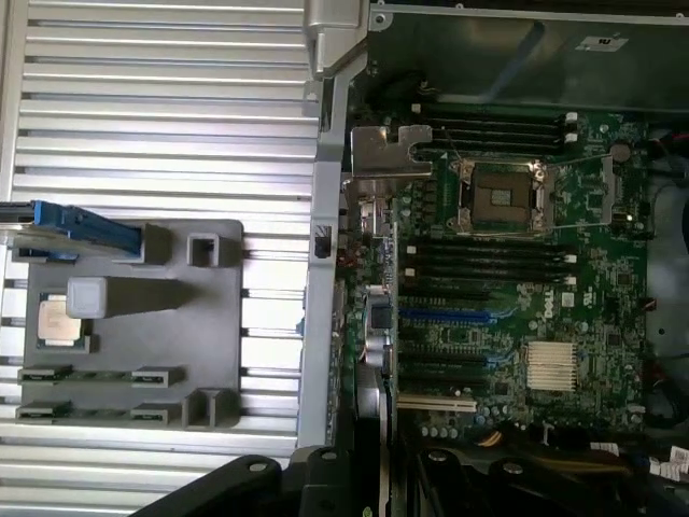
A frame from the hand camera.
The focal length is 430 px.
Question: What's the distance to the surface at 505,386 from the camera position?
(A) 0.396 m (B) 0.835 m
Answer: A

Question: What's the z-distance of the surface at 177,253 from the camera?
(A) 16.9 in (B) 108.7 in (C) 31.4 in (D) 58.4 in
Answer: A

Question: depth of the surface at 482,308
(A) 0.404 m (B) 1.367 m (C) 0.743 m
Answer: A

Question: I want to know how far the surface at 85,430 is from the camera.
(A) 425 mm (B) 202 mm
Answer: A

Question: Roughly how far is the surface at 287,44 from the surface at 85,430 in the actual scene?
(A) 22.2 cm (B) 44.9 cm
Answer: B

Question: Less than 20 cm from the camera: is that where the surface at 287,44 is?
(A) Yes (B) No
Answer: B

